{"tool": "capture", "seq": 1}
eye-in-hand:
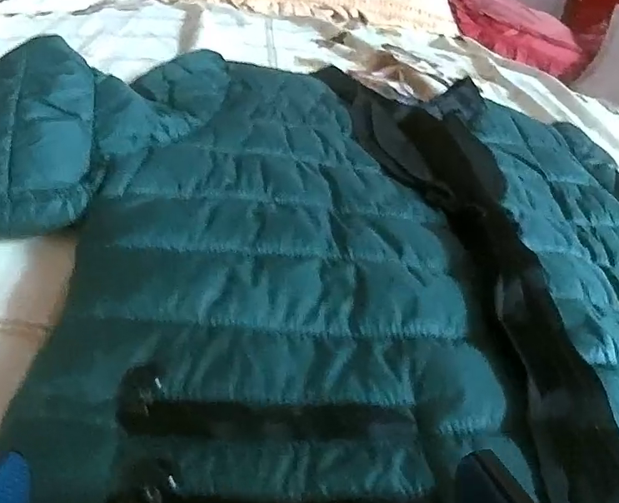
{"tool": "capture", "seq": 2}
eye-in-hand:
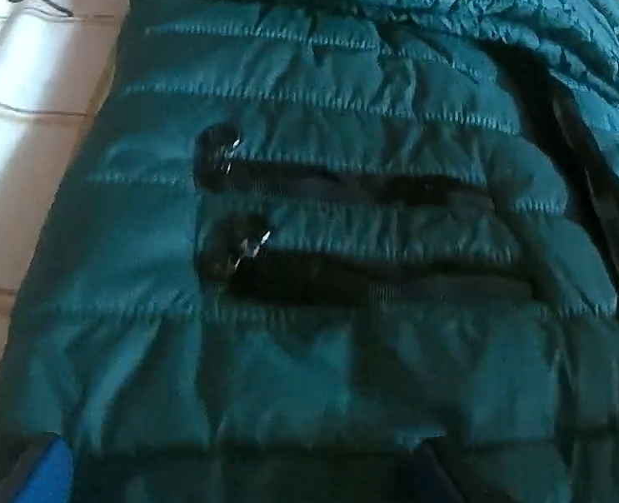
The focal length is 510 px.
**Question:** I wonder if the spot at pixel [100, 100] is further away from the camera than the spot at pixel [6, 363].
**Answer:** yes

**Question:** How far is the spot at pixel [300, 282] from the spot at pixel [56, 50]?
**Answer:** around 7.9 in

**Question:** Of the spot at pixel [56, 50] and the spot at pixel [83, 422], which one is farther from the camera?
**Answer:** the spot at pixel [56, 50]

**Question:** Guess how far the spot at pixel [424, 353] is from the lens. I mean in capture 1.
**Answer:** around 8.4 in

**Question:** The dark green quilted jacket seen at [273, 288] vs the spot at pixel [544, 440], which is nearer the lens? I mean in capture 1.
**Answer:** the spot at pixel [544, 440]

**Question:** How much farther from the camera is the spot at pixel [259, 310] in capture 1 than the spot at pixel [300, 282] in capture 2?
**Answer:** 2.8 in

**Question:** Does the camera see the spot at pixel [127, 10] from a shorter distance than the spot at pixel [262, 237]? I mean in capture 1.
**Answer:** no

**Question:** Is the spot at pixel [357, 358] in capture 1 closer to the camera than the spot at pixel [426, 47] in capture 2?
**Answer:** yes

